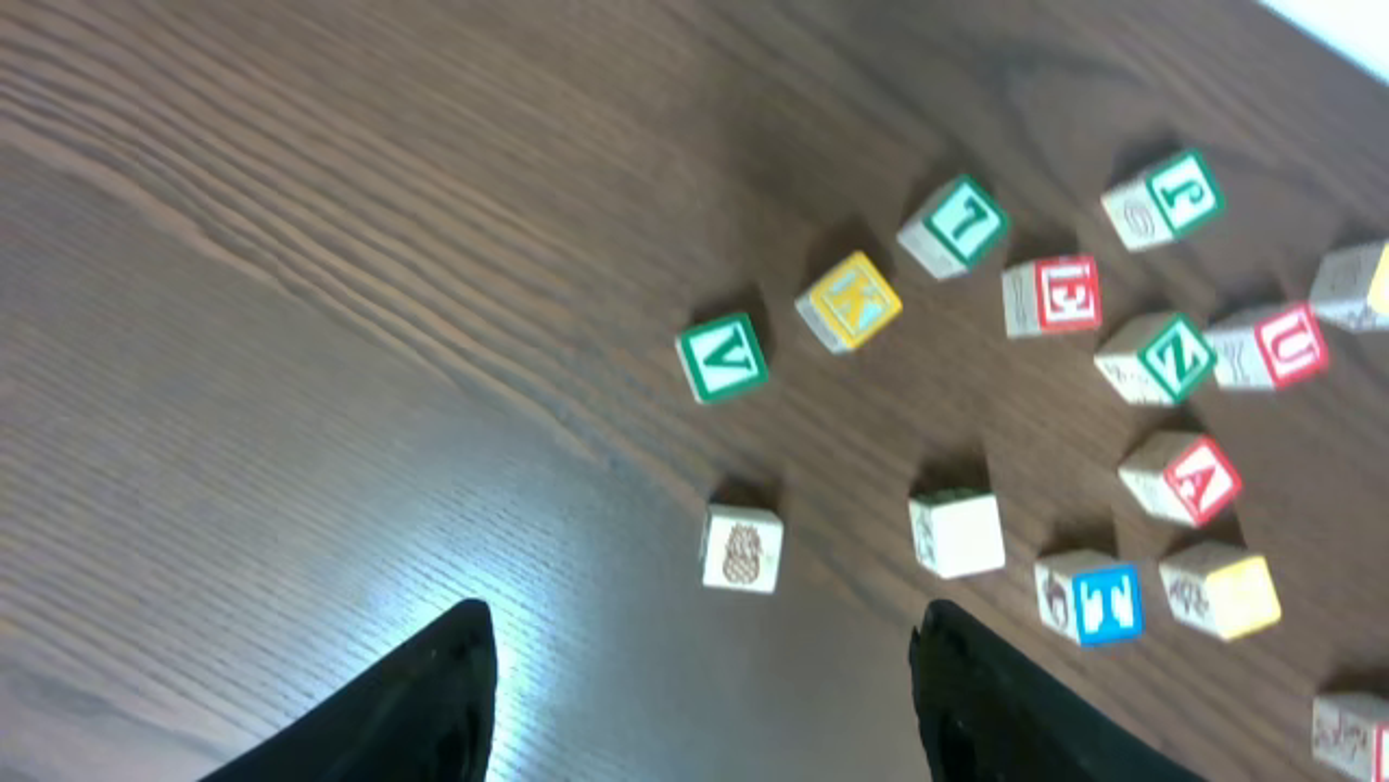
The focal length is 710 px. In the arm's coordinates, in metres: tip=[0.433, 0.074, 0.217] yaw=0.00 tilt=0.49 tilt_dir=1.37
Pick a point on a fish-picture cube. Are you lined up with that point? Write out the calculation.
Fish-picture cube: pixel (951, 231)
Going straight down, the gripper lands at: (643, 478)
Offset right in the image ≈ 0.128 m
Offset up in the image ≈ 0.108 m
Image right, in the arm's axes = (cos(yaw), sin(yaw)) = (cos(0.00), sin(0.00)) = (1.000, 0.000)
Image up, in the arm's axes = (-sin(yaw), cos(yaw)) = (0.000, 1.000)
Move = offset right × image right + offset up × image up = 0.128 × (1.000, 0.000) + 0.108 × (0.000, 1.000) = (0.128, 0.108) m
Target = tip + move = (0.433, 0.074) + (0.128, 0.108) = (0.561, 0.182) m
Distance to move = √(0.128² + 0.108²) = 0.167 m
Lined up (within 0.02 m)? 0.167 ≥ 0.02, so no
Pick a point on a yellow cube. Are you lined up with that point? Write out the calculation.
Yellow cube: pixel (851, 305)
Going straight down, the gripper lands at: (643, 478)
Offset right in the image ≈ 0.085 m
Offset up in the image ≈ 0.075 m
Image right, in the arm's axes = (cos(yaw), sin(yaw)) = (cos(0.00), sin(0.00)) = (1.000, 0.000)
Image up, in the arm's axes = (-sin(yaw), cos(yaw)) = (0.000, 1.000)
Move = offset right × image right + offset up × image up = 0.085 × (1.000, 0.000) + 0.075 × (0.000, 1.000) = (0.085, 0.075) m
Target = tip + move = (0.433, 0.074) + (0.085, 0.075) = (0.518, 0.149) m
Distance to move = √(0.085² + 0.075²) = 0.113 m
Lined up (within 0.02 m)? 0.113 ≥ 0.02, so no
